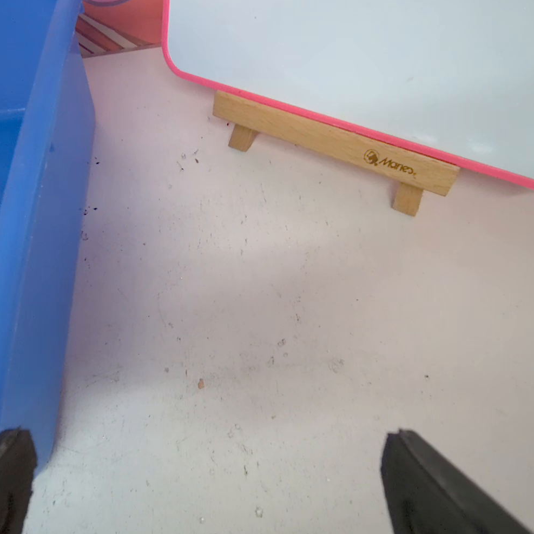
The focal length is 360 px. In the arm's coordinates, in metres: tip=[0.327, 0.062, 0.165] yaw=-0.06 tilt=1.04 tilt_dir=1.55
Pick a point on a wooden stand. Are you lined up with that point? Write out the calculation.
Wooden stand: at (417, 172)
Spot straight below the gripper: (233, 477)
Gap right in the picture ≈ 0.138 m
Gap up in the picture ≈ 0.176 m
Picture right, in the arm's axes = (cos(yaw), sin(yaw)) = (cos(-0.06), sin(-0.06)) = (0.998, -0.060)
Picture up, in the arm's axes = (-sin(yaw), cos(yaw)) = (0.060, 0.998)
Move = gap right * picture right + gap up * picture up = 0.138 * (0.998, -0.060) + 0.176 * (0.060, 0.998) = (0.148, 0.167) m
Target = tip + move = (0.327, 0.062) + (0.148, 0.167) = (0.475, 0.229) m
Length of the move = sqrt(0.148^2 + 0.167^2) = 0.223 m
Lined up (within 0.02 m)? 0.223 >= 0.02, so no
